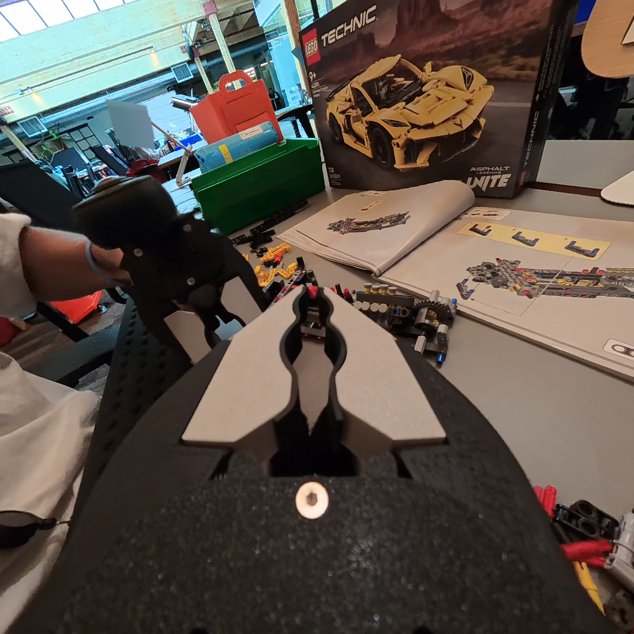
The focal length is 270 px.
In terms of distance to the camera, which is greater: the spot at (74, 617) or the spot at (271, 472)? Answer in a sentence.

Ranking the spot at (74, 617) and the spot at (271, 472) by depth, the farther comes out as the spot at (271, 472).

the camera and the spot at (534, 235) more than 20 cm apart?

yes

How much distance separates the camera from the spot at (581, 505), in centimetres? Answer in a sentence.

The spot at (581, 505) has a depth from the camera of 13.1 cm.

what depth is the spot at (119, 10) at
In centimetres, please. Answer in a sentence.

In camera coordinates, the spot at (119, 10) has a depth of 455.8 cm.

Is the spot at (572, 555) less than 5.7 cm away from where the picture was taken?

no

If I'm looking through this camera, how far away is the spot at (574, 337), in centimetres? Answer in a sentence.

The distance from the camera to the spot at (574, 337) is 19.6 cm.

